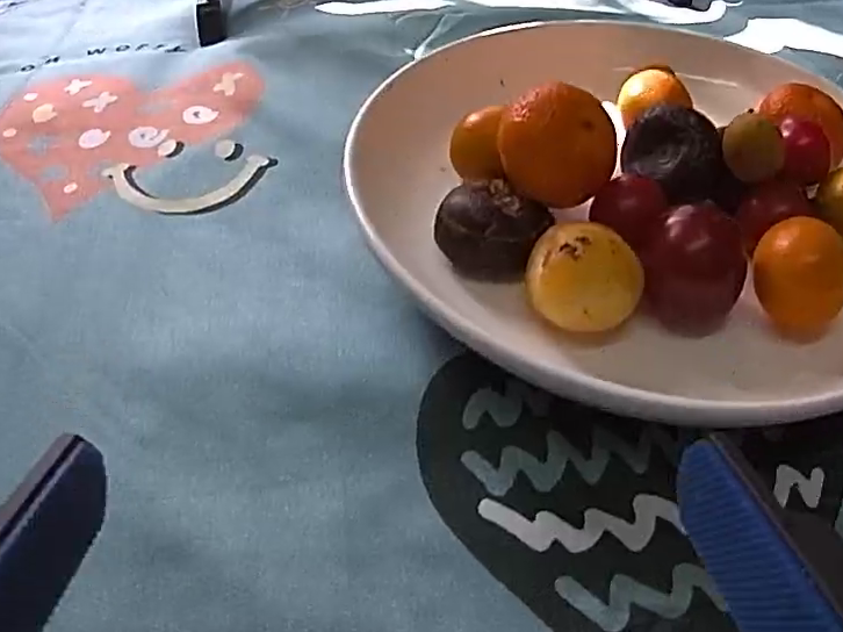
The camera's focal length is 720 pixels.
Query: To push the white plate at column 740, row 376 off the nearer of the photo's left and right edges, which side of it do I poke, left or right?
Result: left
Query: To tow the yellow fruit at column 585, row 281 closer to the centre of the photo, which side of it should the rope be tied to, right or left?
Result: left
